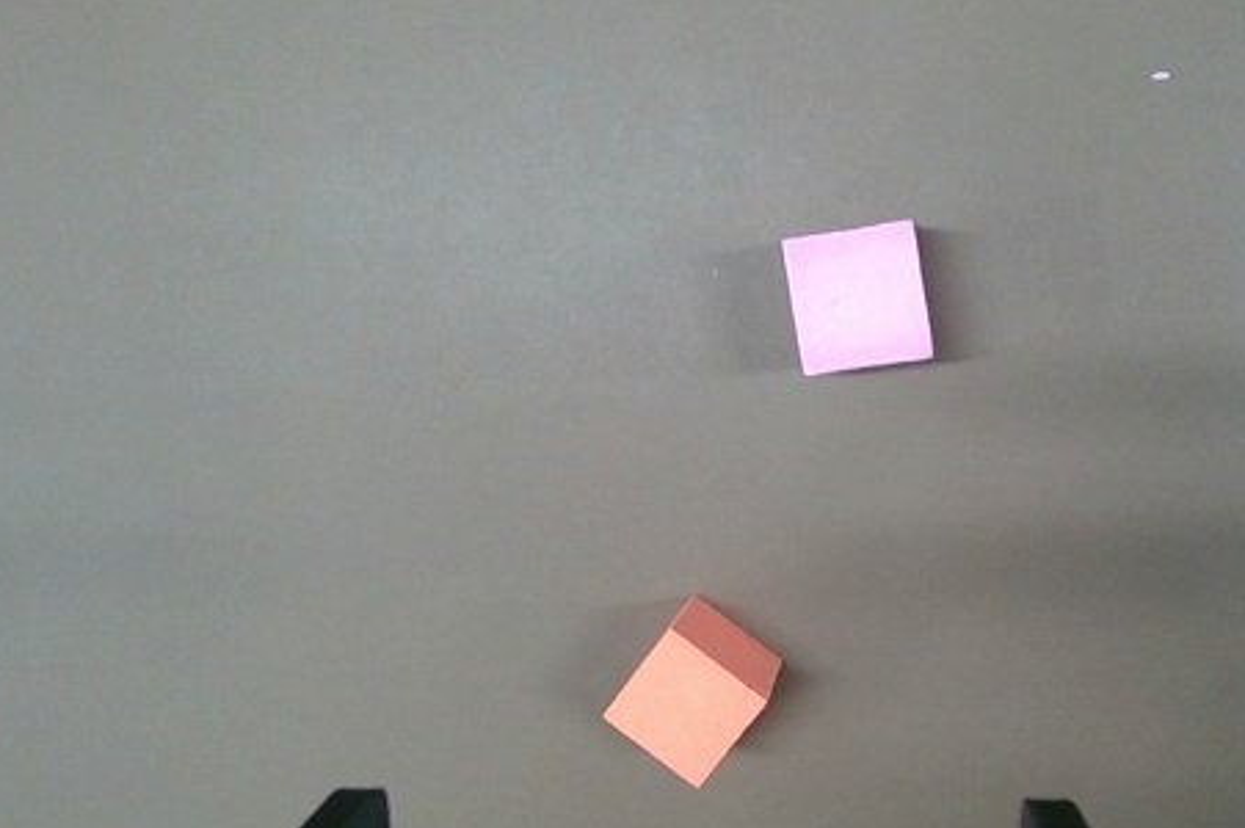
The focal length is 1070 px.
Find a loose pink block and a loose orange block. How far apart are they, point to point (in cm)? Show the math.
Loose pink block: pixel (857, 299), depth ≈ 48.5 cm
Loose orange block: pixel (694, 688), depth ≈ 52.0 cm
Gap across the image ≈ 19.9 cm
Depth gap = 52.0 - 48.5 = 3.5 cm
Total distance = √(gap across the image² + depth gap²) = √(19.9² + 3.5²) = 20.2 cm
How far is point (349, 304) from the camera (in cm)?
57.4
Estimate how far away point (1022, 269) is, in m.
0.53
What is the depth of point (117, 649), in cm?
62.1
